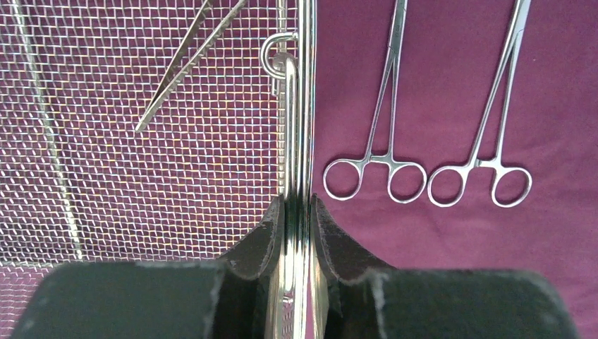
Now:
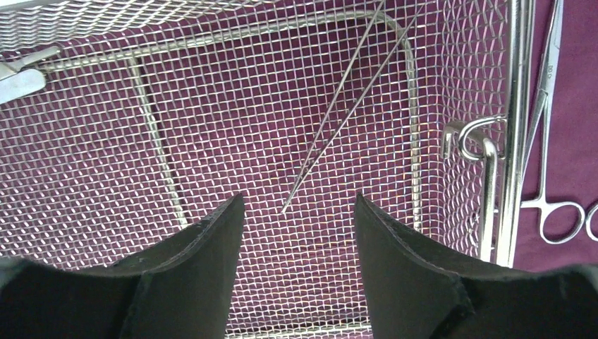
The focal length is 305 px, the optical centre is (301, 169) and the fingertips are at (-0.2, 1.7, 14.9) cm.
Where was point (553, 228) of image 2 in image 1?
[400, 188]
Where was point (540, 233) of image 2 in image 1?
[388, 191]
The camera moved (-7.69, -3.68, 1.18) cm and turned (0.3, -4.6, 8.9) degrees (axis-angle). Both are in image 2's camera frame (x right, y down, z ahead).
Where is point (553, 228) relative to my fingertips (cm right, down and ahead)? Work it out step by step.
Match in image 1: (400, 188)
Lens distortion: small
Without the rotation = (400, 188) rotated by (-0.3, 4.6, -8.9) degrees = (430, 172)
Disparity in x = 430 - 553 = -123 px
Pixels from centre = 430 - 301 = 129 px
Depth = (focal length × move right - pixels from centre × move ahead) / disparity = (305 × (-7.69) - 129 × 1.18) / (-123) = (-2345.45 - 152.22) / (-123) = -2497.67 / (-123) = 20.3 cm
Right of the camera ≈ 17.0 cm
Down from the camera ≈ 4.0 cm
From the fingertips = (right, down, depth) - fingertips = (17.0, 4.0, 20.3) - (-0.2, 1.7, 14.9) = (17.2, 2.3, 5.4) cm
Between the fingers? no
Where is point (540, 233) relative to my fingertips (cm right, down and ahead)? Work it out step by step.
Match in image 1: (388, 191)
Lens distortion: small
Without the rotation = (388, 191) rotated by (-0.3, 4.6, -8.9) degrees = (418, 177)
Disparity in x = 418 - 540 = -122 px
Pixels from centre = 418 - 301 = 117 px
Depth = (focal length × move right - pixels from centre × move ahead) / disparity = (305 × (-7.69) - 117 × 1.18) / (-122) = (-2345.45 - 138.06) / (-122) = -2483.51 / (-122) = 20.4 cm
Right of the camera ≈ 16.2 cm
Down from the camera ≈ 4.3 cm
From the fingertips = (right, down, depth) - fingertips = (16.2, 4.3, 20.4) - (-0.2, 1.7, 14.9) = (16.4, 2.6, 5.5) cm
Between the fingers? no
